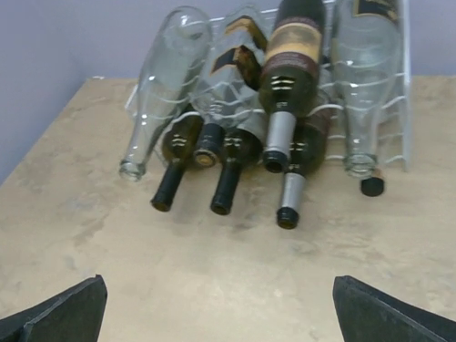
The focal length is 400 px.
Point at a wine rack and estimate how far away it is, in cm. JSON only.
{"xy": [393, 154], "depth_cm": 53.7}
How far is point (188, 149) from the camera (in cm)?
59.4
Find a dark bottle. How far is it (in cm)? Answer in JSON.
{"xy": [179, 140], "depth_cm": 59.6}
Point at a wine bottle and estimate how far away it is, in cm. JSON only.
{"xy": [243, 147], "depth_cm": 55.2}
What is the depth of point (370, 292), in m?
0.114
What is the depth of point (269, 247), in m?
0.521
